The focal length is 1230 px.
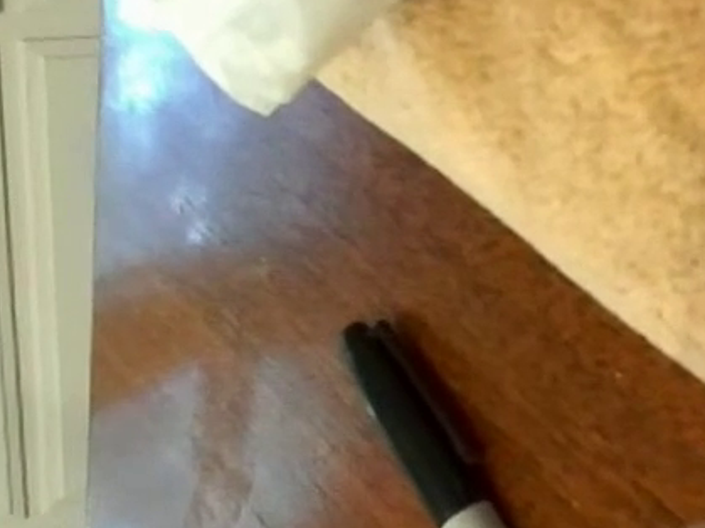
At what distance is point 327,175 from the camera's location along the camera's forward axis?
0.29m

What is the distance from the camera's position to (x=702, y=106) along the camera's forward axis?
187 mm

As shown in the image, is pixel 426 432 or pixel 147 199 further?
pixel 147 199

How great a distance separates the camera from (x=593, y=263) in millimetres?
217

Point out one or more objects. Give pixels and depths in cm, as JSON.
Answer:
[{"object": "glossy brown wooden table", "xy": [231, 419], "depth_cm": 35.6}, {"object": "fuzzy tan towel", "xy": [648, 113], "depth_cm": 19.6}, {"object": "slim black-and-white marker", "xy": [431, 459], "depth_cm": 26.0}]

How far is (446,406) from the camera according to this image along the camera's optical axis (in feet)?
0.88

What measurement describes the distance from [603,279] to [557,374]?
28 millimetres

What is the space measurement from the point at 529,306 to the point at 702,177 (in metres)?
0.06

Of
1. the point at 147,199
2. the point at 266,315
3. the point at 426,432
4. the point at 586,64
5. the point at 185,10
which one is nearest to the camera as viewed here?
the point at 586,64

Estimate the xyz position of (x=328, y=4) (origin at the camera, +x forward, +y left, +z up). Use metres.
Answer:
(0.179, 0.003, 0.036)

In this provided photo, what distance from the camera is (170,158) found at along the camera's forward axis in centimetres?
35.8

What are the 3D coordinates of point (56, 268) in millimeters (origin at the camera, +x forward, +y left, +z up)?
(1707, 372, -10)

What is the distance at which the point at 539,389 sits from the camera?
0.24 m

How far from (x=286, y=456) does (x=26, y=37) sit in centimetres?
133.7

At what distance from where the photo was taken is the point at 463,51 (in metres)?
0.23

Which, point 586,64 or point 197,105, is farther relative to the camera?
point 197,105

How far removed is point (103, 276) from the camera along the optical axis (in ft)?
1.34

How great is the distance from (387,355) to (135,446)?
0.17 m
